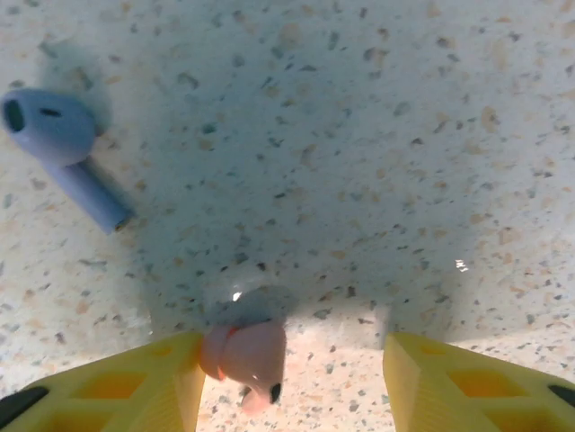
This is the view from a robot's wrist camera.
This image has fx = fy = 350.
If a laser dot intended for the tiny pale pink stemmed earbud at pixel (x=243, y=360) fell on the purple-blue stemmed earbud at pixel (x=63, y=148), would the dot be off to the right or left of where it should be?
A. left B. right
A
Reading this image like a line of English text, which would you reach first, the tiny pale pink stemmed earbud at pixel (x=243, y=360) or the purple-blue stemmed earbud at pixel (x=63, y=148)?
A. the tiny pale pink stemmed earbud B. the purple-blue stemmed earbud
B
